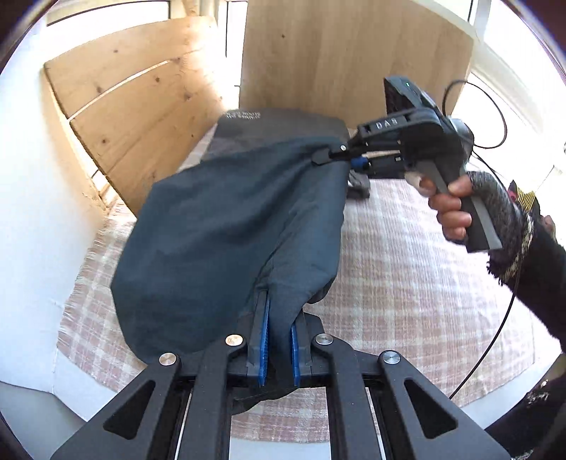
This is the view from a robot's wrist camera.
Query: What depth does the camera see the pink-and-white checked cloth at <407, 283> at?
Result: About 231 millimeters.
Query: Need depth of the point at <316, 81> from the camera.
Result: About 384 millimeters.
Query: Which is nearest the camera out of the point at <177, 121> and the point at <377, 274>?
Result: The point at <377, 274>.
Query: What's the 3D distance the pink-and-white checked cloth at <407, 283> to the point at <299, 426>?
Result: About 201 millimeters.
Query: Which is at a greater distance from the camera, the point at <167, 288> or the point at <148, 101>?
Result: The point at <148, 101>.
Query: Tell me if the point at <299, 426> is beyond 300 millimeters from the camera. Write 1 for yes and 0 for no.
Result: 0
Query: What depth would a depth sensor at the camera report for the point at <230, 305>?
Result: About 168 millimeters.
